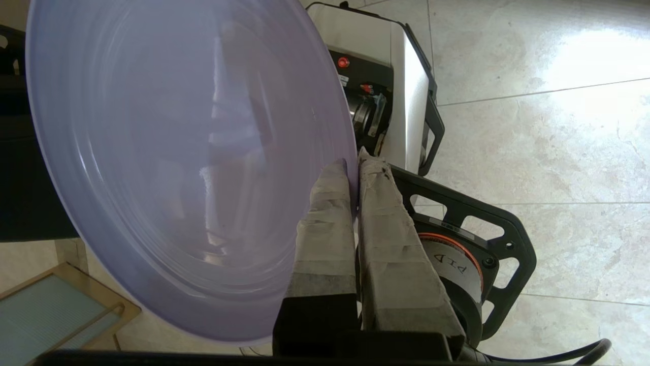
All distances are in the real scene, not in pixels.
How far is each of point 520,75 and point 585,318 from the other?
2.604 ft

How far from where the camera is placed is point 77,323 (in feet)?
6.297

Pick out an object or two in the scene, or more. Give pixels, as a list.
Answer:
- plate (188,162)

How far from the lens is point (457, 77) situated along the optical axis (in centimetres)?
95.8

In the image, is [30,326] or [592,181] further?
[30,326]

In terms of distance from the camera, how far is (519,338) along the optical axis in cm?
114.7

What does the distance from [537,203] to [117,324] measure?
7.485 ft

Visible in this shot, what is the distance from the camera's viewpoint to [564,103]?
87.1cm

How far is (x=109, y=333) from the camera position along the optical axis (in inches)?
76.50

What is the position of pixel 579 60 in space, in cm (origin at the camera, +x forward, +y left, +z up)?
(82.8, -64.5, 31.7)

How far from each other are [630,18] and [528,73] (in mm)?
220

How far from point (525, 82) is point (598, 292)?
26.81 inches

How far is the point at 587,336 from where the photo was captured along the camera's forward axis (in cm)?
104.3

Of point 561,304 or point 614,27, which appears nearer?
point 614,27

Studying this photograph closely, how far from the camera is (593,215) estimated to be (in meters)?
0.929

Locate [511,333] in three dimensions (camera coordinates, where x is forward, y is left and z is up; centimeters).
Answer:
(115.3, -65.5, -52.9)

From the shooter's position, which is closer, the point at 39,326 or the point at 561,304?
the point at 561,304

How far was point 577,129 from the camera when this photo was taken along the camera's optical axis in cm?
87.9
